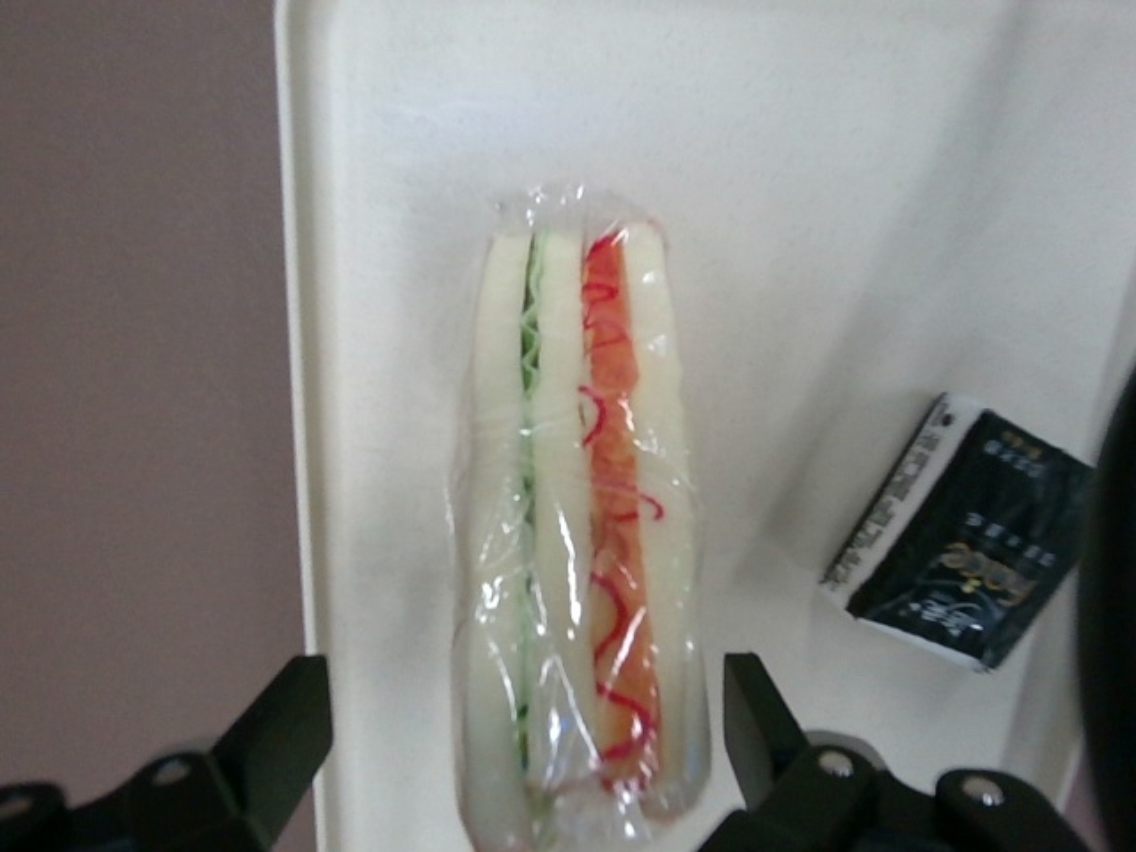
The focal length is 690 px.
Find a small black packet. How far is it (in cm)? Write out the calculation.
Pixel: (968, 561)
Opposite edges: (903, 639), (1032, 437)
Apparent size = √((1032 - 903)² + (639 - 437)²) = 240 px
Actual size ≈ 6.9 cm
Distance from the camera = focal length × actual size / apparent size = 690 × 6.9 / 240 = 19.8 cm
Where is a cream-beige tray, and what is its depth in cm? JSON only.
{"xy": [783, 197], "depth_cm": 19.4}
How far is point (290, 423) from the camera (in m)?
0.21
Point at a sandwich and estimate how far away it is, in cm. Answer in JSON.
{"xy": [575, 533], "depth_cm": 14.0}
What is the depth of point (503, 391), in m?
0.15
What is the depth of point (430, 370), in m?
0.20
